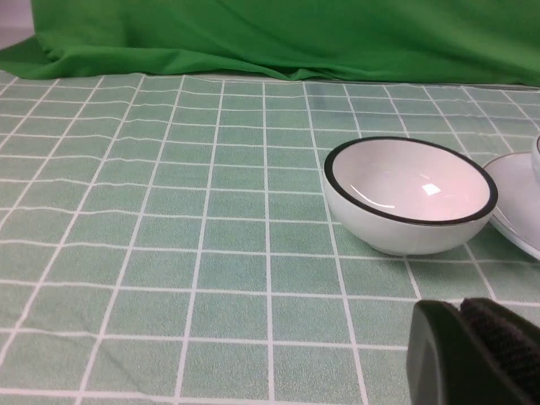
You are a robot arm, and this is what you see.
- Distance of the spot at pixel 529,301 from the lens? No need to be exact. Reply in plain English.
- The spot at pixel 529,301 is at a depth of 33 centimetres.
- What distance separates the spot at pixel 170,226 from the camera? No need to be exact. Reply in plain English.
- The spot at pixel 170,226 has a depth from the camera of 36 centimetres.
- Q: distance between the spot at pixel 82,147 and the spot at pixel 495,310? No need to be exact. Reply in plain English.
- Taking depth into account, the spot at pixel 82,147 and the spot at pixel 495,310 are 41 centimetres apart.
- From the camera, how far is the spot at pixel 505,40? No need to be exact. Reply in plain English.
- Along the camera's viewing axis, the spot at pixel 505,40 is 62 centimetres out.
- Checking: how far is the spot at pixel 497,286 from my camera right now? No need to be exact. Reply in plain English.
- Relative to the camera, the spot at pixel 497,286 sits at a depth of 33 centimetres.
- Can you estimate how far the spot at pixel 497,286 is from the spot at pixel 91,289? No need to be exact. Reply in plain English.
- The straight-line distance between the spot at pixel 91,289 and the spot at pixel 497,286 is 26 centimetres.
